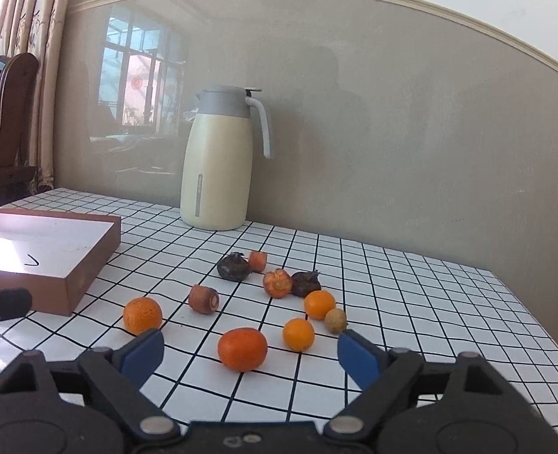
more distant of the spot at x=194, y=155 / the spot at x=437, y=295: The spot at x=194, y=155
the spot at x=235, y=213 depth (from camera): 0.612 metres
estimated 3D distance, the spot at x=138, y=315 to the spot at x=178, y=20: 0.695 metres
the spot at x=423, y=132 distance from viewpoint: 0.619 metres
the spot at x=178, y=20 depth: 0.632 metres
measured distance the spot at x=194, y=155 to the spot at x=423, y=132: 0.471 metres
